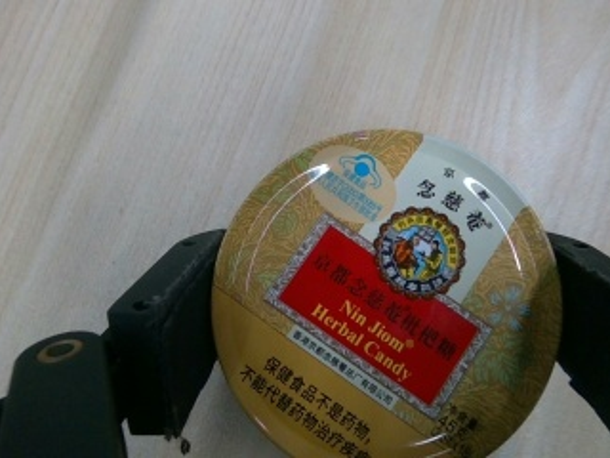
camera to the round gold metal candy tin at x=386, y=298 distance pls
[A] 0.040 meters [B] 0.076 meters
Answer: B
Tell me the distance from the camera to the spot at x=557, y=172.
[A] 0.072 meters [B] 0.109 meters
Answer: B
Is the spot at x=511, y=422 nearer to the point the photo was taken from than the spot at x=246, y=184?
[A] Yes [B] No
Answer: A
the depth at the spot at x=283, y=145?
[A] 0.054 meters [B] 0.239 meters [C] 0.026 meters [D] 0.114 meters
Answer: D
